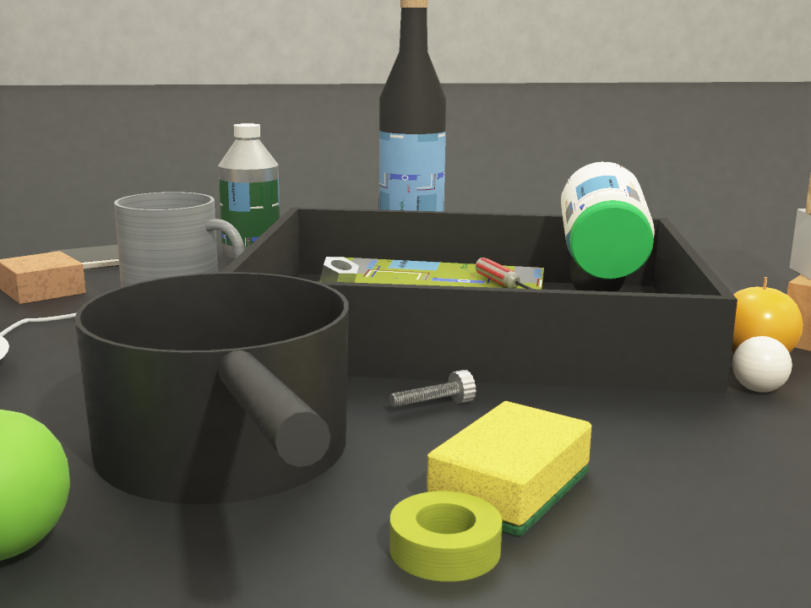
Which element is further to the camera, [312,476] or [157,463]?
[312,476]

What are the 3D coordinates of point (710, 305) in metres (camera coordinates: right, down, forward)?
(0.228, 0.001, 0.697)

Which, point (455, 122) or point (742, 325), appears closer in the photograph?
point (742, 325)

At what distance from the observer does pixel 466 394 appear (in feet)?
2.230

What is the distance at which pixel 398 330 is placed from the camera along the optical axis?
2.379ft

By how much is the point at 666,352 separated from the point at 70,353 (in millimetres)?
486

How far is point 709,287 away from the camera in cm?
74.4

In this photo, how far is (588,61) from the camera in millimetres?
4274

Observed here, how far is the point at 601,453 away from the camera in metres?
0.614

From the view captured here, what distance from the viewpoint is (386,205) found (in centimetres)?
106.9

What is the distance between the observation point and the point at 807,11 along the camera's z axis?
4450mm

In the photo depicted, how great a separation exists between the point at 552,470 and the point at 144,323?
0.304 meters

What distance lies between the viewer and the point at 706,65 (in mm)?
4412

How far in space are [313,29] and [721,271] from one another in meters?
3.194

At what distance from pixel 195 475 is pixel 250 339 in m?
0.165

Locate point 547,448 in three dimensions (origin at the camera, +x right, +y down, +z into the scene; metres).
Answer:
(0.082, 0.084, 0.540)

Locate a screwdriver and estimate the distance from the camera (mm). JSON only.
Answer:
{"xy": [498, 274], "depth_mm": 887}

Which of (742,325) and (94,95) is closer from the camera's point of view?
(742,325)
